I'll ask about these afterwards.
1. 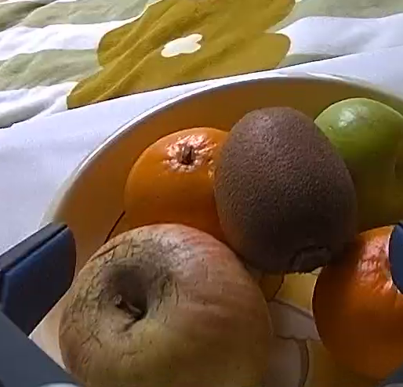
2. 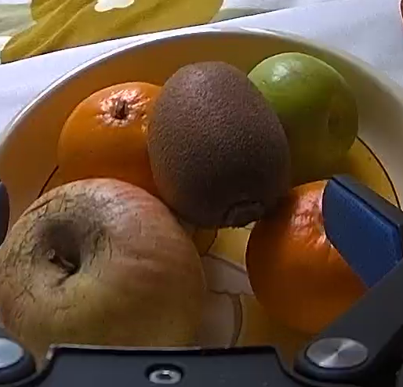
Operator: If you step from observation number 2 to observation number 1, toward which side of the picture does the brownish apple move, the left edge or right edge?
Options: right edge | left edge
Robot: right edge
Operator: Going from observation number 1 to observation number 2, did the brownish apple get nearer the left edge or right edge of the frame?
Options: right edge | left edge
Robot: left edge
